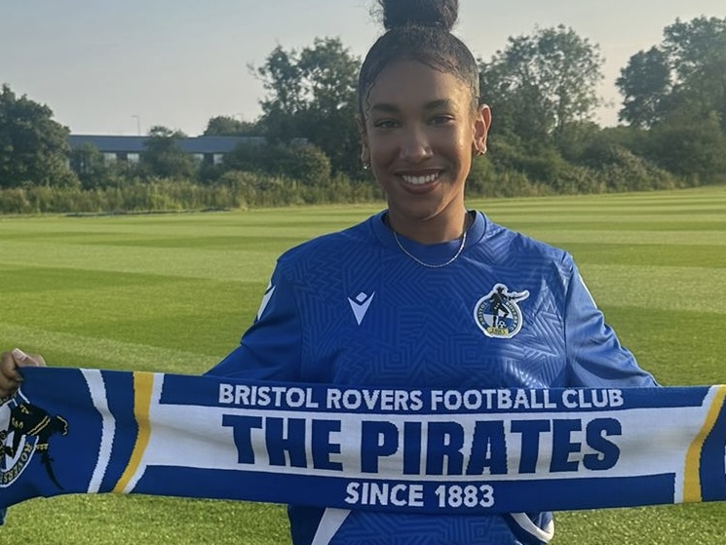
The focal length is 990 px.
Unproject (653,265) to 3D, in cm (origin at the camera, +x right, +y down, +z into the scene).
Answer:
(386, -9, 1300)

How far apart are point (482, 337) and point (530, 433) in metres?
0.27

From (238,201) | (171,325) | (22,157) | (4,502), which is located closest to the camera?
(4,502)

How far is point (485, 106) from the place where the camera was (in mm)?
2125

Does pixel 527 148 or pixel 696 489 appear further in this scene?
pixel 527 148

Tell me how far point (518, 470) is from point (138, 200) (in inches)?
1610

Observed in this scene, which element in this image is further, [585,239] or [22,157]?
[22,157]

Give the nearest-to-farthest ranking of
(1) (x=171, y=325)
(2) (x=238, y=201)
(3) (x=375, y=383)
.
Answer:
(3) (x=375, y=383), (1) (x=171, y=325), (2) (x=238, y=201)

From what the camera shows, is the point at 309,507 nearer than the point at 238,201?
Yes

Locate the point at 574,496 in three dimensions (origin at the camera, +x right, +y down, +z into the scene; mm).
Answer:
(450, 477, 2074)

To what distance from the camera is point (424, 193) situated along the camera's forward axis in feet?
6.33

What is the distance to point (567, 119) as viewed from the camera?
74.9m

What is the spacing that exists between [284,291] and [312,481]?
41 centimetres

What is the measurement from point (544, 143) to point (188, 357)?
56692 mm

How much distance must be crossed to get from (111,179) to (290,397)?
49899 mm

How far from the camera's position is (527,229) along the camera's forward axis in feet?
65.3

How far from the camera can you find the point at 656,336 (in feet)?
25.8

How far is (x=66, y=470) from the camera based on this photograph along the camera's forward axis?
2.31 metres

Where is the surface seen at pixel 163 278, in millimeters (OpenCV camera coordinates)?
(-2690, 83, 13627)

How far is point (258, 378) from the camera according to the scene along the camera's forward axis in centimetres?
208

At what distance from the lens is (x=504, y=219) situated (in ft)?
79.8

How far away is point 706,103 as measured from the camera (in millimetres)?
77173

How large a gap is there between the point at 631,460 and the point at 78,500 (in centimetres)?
325
